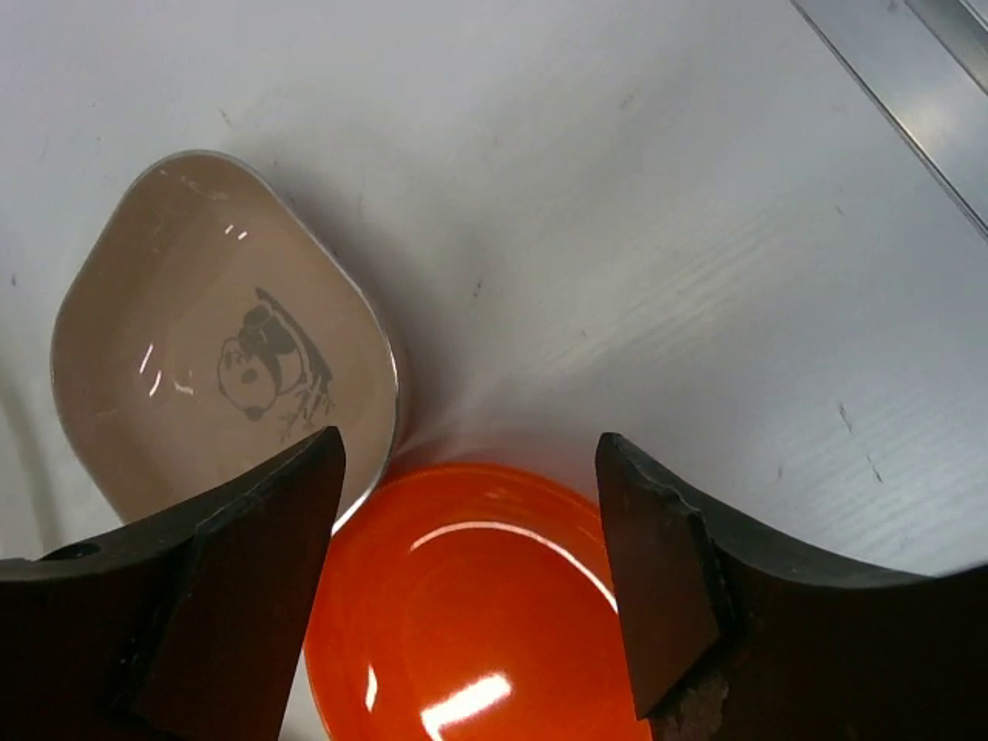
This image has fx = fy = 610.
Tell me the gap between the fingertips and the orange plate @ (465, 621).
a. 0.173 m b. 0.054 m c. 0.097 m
c
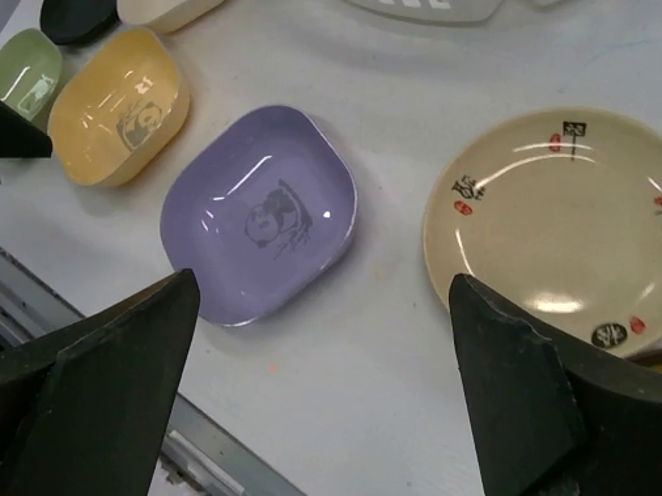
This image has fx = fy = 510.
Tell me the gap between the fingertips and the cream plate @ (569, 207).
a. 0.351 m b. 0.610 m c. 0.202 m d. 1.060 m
c
